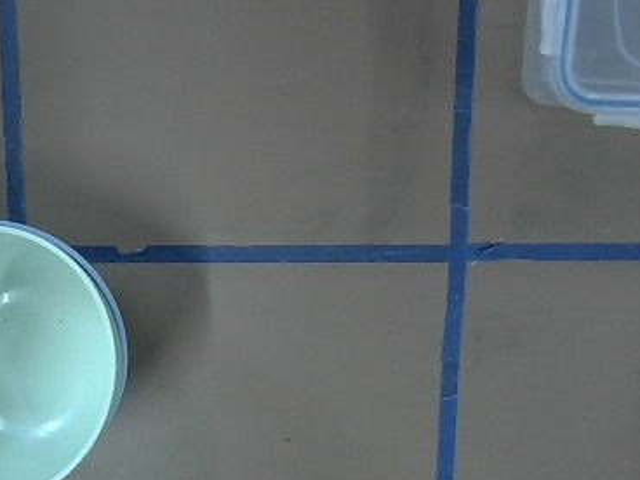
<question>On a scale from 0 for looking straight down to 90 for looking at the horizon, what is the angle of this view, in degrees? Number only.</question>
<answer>7</answer>
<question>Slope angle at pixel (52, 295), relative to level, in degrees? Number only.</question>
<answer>12</answer>
